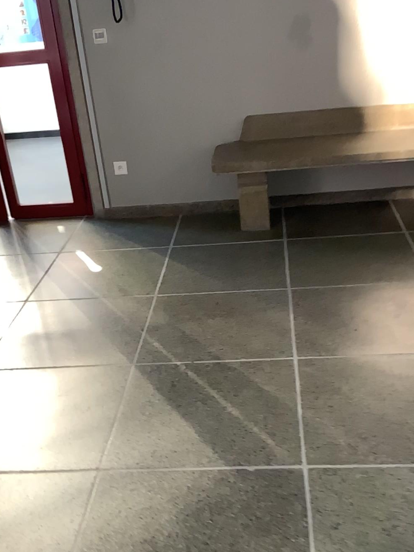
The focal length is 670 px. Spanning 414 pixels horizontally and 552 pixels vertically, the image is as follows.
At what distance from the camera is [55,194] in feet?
16.4

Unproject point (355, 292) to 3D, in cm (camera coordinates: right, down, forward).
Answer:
(73, 8, 328)

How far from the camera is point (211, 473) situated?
85.3 inches

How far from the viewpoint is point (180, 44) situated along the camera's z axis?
13.8 feet

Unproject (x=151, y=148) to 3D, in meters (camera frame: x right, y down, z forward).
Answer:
(-0.36, -0.84, 4.48)

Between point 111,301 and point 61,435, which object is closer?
point 61,435

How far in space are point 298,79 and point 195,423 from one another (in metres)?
2.58

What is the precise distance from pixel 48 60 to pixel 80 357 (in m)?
2.27

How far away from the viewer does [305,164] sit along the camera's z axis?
13.1 feet

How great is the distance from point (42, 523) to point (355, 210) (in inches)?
117

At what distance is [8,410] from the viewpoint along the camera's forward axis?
8.49ft

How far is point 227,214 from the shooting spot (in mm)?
4425

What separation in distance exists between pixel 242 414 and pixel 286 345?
20.5 inches

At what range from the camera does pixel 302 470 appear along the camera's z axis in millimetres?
2134

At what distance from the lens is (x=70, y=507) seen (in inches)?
81.4

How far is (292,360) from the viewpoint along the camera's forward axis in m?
2.75

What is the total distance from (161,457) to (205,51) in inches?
110

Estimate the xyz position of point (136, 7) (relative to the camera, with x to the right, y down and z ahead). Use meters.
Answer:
(-0.42, -1.61, 4.12)

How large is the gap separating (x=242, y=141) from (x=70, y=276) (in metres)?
1.42
